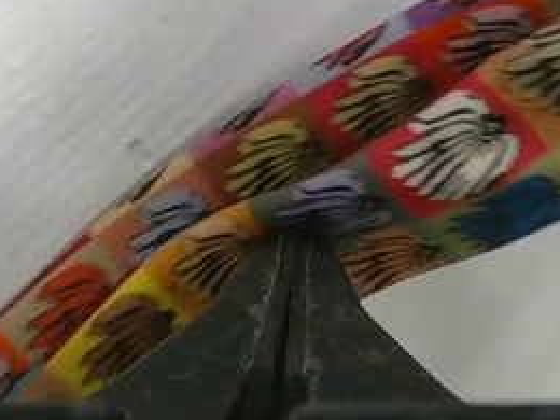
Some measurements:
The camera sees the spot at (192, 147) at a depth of 0.159 m.
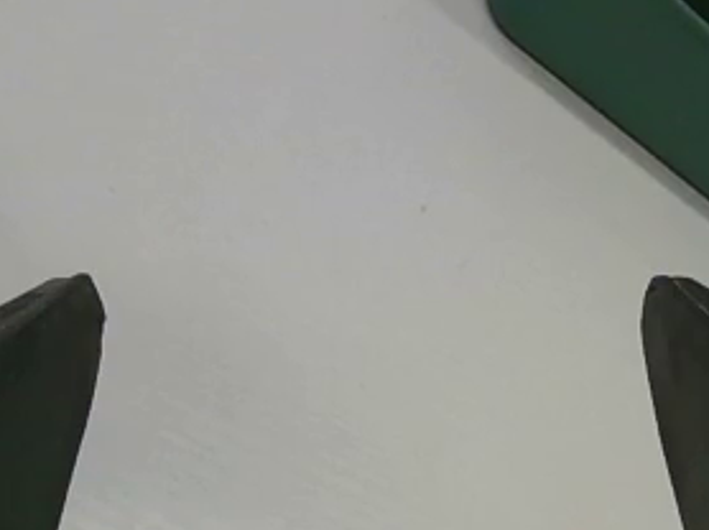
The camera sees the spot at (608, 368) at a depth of 0.437 m.
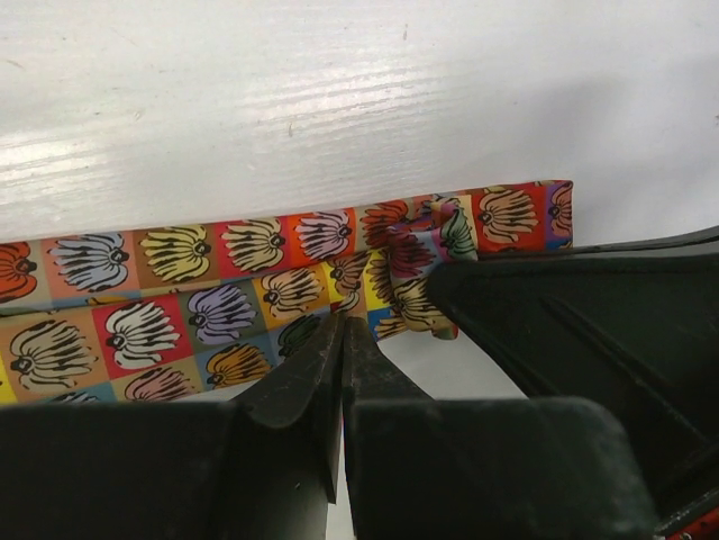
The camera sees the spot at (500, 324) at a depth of 0.131 m.
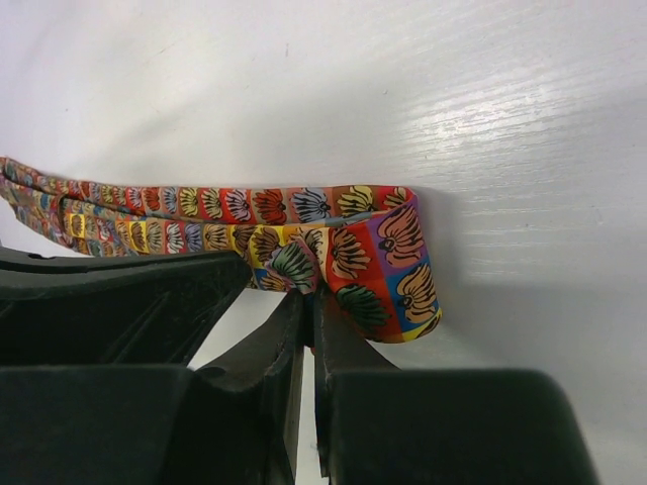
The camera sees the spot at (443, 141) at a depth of 0.128 m.
